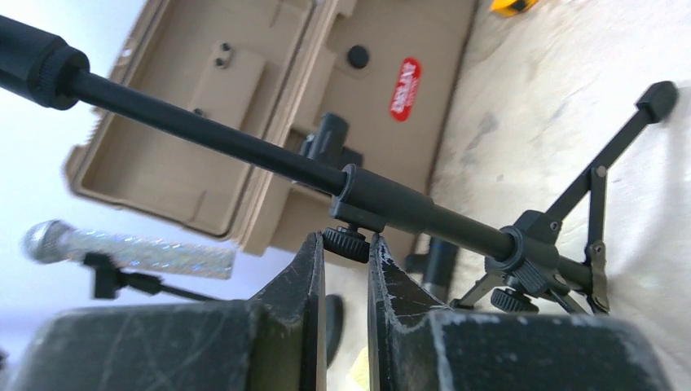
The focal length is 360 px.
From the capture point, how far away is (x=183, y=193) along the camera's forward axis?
0.544m

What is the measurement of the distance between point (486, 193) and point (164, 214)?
438mm

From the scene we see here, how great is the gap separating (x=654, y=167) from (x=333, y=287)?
0.647 feet

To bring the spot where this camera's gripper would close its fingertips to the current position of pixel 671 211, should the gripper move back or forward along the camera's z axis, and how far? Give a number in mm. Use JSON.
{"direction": "forward", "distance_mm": 25}

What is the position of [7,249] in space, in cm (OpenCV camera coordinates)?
(-62.5, 8.9, 63.5)

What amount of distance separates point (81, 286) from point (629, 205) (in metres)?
0.848

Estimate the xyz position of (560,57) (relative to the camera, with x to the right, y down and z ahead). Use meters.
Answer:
(0.167, -0.115, 0.282)

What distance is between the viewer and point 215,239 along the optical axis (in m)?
0.517

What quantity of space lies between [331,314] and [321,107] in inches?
11.74

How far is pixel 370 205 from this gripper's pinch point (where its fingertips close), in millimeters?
27

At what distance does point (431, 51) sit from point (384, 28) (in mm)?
65

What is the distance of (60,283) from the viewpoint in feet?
2.186

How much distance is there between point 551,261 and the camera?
164 mm

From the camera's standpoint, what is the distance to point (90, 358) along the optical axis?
0.032 m

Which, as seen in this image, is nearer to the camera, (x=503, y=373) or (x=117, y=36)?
(x=503, y=373)

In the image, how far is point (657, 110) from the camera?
18.4cm

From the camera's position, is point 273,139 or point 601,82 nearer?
point 601,82

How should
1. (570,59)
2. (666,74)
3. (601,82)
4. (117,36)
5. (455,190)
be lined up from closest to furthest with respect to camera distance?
1. (666,74)
2. (601,82)
3. (570,59)
4. (455,190)
5. (117,36)

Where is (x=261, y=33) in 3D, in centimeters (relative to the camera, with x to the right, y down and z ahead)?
(-15.5, -28.4, 60.0)

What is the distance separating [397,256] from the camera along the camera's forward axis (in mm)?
368

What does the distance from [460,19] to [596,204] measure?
1.113 feet

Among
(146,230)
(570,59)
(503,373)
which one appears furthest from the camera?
(146,230)

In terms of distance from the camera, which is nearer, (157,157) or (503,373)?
(503,373)

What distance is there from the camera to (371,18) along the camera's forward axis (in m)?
0.374

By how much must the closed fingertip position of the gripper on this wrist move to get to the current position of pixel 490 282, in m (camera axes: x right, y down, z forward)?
(0.076, 0.018, 0.041)

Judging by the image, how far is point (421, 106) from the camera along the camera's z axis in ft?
1.306

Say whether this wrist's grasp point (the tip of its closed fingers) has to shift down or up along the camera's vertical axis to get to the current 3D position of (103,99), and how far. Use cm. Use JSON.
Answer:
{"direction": "up", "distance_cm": 6.0}
